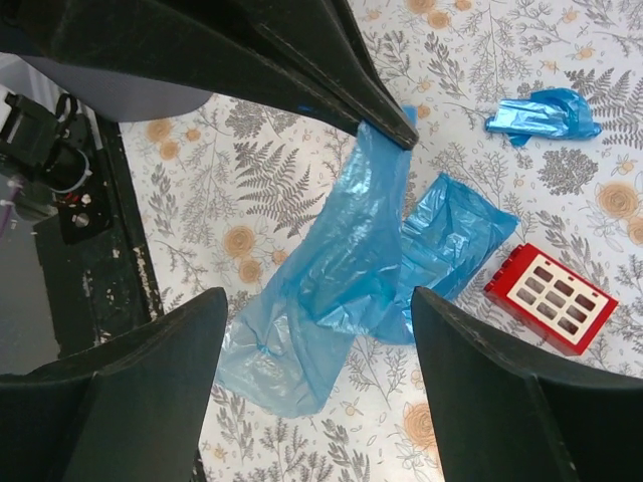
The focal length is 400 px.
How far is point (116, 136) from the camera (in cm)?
56.4
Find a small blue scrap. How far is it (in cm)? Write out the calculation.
Location: (555, 112)
Opposite edges: (539, 91), (544, 137)
Apparent span = sqrt((544 - 539)**2 + (137 - 91)**2) = 46 px
Physical span ~ 5.1 cm
Distance from the camera = focal length * physical span / apparent span = 400 * 5.1 / 46 = 44.3 cm
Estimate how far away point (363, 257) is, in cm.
14.9
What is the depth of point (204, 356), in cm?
12.3
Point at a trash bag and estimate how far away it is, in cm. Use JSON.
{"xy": [325, 321], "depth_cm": 15.4}
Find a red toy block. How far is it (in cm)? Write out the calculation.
Location: (534, 288)
Opposite edges: (529, 327), (570, 270)
Apparent span = sqrt((570 - 529)**2 + (327 - 270)**2) = 70 px
Physical span ~ 6.8 cm
Distance from the camera = focal length * physical span / apparent span = 400 * 6.8 / 70 = 38.9 cm
